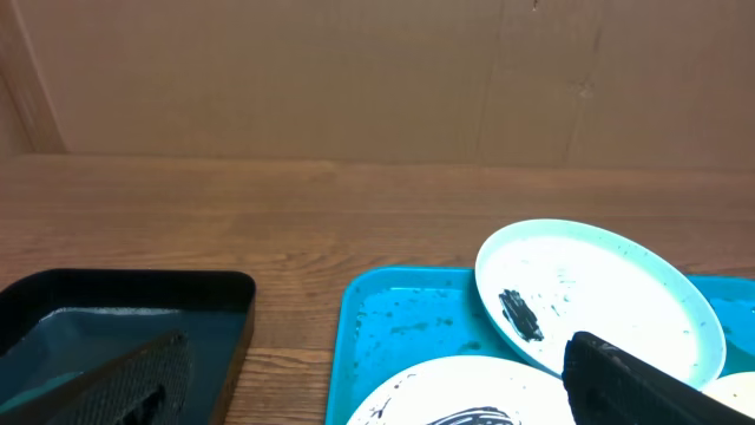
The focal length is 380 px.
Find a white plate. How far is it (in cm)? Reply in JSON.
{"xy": [570, 273], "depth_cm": 35.5}
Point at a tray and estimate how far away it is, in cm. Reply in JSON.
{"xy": [415, 320], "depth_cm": 32.2}
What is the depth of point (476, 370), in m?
0.261
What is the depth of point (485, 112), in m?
0.585
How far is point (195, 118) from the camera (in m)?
0.594
